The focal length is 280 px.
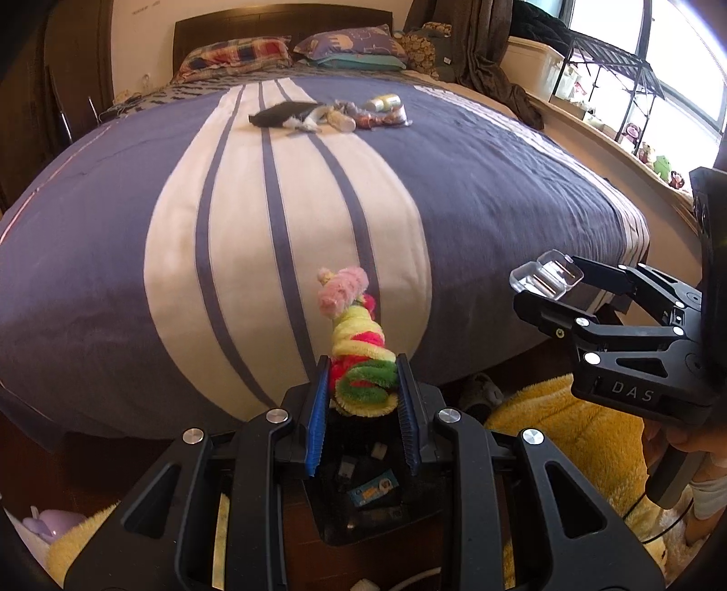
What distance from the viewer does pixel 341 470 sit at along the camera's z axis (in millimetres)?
456

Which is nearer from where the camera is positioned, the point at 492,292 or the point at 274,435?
the point at 274,435

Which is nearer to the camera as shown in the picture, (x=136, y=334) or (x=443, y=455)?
(x=443, y=455)

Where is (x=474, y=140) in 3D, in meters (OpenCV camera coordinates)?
(0.150, -0.210, 0.324)

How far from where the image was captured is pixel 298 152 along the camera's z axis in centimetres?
23.3

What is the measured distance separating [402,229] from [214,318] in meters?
0.139

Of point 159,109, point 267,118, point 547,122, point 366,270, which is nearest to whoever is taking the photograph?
point 366,270

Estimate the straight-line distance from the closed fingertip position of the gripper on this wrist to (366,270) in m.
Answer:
0.072

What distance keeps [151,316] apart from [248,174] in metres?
0.132

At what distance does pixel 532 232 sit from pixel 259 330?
0.253 meters

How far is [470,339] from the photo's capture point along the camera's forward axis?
0.257 m

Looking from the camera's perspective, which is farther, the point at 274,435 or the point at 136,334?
the point at 136,334

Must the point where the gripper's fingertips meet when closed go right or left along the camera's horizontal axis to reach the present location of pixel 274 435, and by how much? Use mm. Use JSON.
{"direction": "left", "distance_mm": 25}

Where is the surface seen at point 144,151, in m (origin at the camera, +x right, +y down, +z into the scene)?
(-0.306, -0.197, 0.258)

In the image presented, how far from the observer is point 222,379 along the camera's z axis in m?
0.188

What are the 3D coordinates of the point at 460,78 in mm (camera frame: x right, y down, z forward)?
(526, -1187, 1147)

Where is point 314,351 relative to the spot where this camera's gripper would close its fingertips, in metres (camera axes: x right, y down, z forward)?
(-0.037, 0.007, 0.068)

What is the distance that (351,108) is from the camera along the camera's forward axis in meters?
0.323

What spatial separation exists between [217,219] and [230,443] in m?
0.148

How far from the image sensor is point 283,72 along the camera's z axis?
908 mm

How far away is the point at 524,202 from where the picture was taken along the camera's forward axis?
23.7 cm

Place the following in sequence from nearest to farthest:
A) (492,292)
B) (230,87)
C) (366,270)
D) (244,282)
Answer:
(244,282), (366,270), (492,292), (230,87)

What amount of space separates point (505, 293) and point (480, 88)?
4.524ft

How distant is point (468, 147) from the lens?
0.978 ft

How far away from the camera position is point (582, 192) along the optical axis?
0.312m

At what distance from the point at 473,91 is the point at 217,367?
1.507 metres

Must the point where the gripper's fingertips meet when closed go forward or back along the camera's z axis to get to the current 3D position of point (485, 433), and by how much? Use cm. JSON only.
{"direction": "back", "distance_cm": 6.6}
